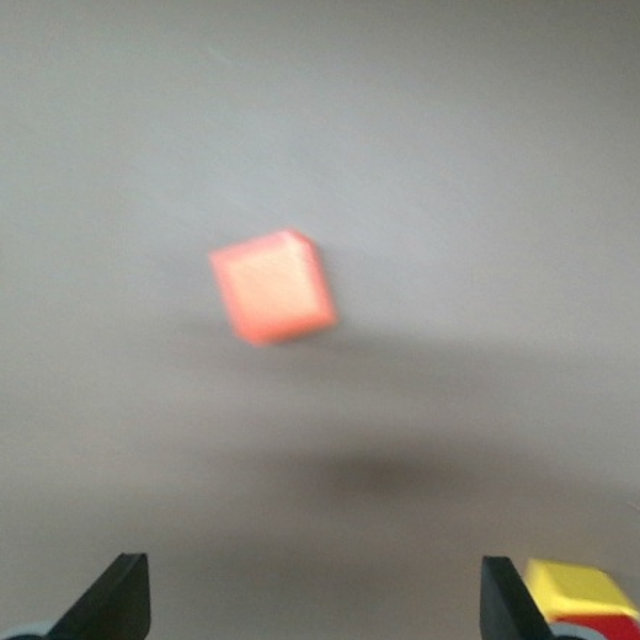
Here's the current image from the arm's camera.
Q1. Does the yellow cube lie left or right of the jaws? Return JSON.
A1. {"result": "right"}

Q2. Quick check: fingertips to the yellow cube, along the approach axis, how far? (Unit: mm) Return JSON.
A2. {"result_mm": 177}

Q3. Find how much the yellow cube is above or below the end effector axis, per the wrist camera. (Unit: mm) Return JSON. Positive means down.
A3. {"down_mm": 100}

